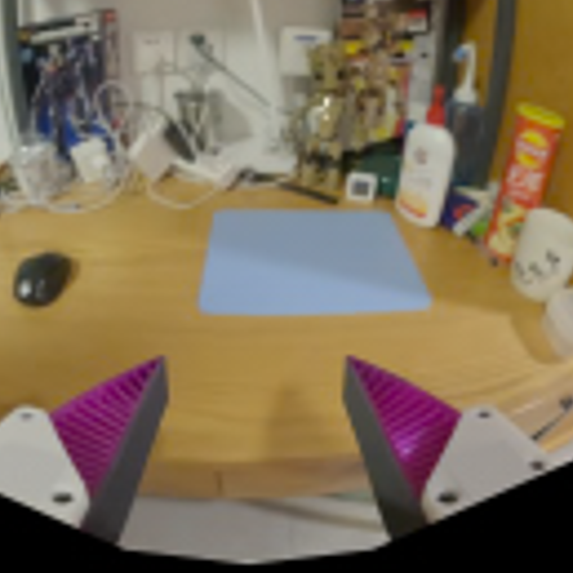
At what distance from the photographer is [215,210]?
1.847 ft

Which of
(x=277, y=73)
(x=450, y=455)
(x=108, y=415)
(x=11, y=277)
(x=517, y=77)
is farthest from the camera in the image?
(x=277, y=73)

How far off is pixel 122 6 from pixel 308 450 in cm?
76.1

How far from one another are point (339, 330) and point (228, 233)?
21.7 cm

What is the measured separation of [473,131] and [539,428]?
0.477 metres

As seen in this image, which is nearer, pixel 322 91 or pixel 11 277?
pixel 11 277

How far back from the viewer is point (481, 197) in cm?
58.9

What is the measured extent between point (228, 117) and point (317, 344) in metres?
0.528

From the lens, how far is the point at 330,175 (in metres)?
0.620

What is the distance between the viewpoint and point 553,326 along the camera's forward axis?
362 mm

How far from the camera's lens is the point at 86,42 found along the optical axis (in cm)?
51.1

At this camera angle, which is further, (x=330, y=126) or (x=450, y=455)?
(x=330, y=126)

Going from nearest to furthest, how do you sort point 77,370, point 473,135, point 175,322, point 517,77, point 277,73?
point 77,370
point 175,322
point 517,77
point 473,135
point 277,73

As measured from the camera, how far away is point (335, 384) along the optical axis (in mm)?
347

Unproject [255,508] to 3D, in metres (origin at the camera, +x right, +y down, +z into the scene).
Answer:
(-0.072, 0.664, 1.003)

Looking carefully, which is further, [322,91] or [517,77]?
[322,91]

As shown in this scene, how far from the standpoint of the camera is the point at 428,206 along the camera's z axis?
1.711 ft

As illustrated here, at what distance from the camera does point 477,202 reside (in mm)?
545

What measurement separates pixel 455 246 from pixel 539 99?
0.258 meters

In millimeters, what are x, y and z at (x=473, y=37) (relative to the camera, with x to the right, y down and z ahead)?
(365, -435, 550)

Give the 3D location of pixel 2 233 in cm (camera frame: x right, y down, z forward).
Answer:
(-44.5, -6.3, 48.9)

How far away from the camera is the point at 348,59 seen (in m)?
0.593
